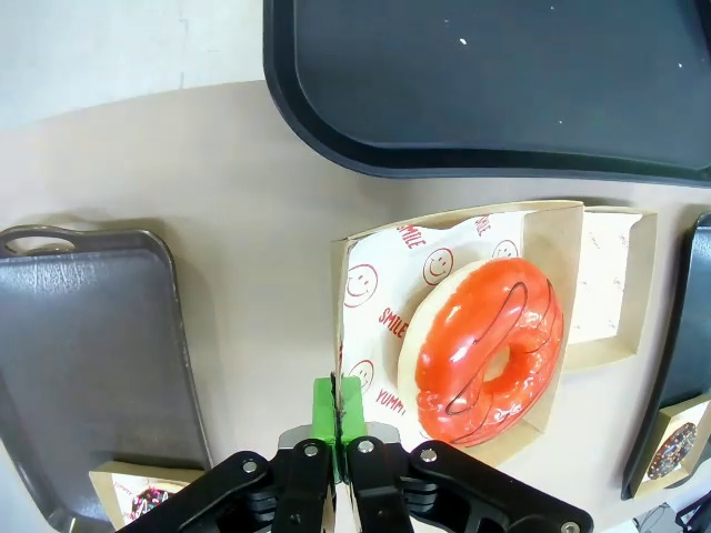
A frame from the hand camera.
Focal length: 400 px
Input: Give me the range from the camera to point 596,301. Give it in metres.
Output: 0.337 m
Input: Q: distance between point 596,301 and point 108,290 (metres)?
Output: 0.444 m
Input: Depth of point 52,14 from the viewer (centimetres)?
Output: 23.9 cm
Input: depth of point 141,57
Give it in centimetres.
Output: 26.3 cm
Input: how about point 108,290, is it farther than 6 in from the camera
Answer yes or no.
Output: Yes
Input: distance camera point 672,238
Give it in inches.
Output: 13.1 in
